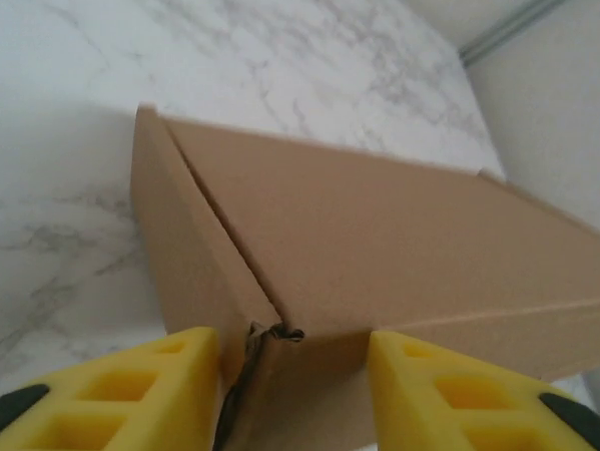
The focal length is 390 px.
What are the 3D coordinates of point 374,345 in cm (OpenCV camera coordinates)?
(1.6, 2.6, 8.5)

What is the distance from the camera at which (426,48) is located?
67.6cm

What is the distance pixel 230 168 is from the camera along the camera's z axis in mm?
158

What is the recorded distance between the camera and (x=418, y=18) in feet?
2.333

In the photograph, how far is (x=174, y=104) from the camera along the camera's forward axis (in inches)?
10.20

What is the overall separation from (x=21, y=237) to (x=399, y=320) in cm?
16.7

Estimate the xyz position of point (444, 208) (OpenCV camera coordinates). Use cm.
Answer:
(7.7, -0.9, 21.0)

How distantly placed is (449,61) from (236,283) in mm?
783

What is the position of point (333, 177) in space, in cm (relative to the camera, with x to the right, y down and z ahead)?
(1.6, -2.3, 19.3)

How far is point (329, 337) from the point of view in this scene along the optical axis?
8.8 centimetres

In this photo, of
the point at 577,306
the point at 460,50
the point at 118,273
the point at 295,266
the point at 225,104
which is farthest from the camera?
the point at 460,50

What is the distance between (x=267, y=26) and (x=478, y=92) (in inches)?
24.35

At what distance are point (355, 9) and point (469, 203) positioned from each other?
40.3 centimetres

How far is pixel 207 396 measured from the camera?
0.081 m

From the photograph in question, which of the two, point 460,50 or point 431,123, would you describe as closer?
point 431,123

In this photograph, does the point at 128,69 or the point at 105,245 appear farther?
the point at 128,69

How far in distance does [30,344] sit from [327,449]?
129 millimetres

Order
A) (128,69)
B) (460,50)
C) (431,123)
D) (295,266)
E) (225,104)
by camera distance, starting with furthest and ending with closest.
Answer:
(460,50), (431,123), (225,104), (128,69), (295,266)

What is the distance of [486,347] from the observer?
135 mm

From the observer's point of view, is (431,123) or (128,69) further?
(431,123)

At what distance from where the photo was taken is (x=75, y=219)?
19.0 cm

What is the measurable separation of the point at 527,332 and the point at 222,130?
162 millimetres

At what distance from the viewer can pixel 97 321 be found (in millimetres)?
180
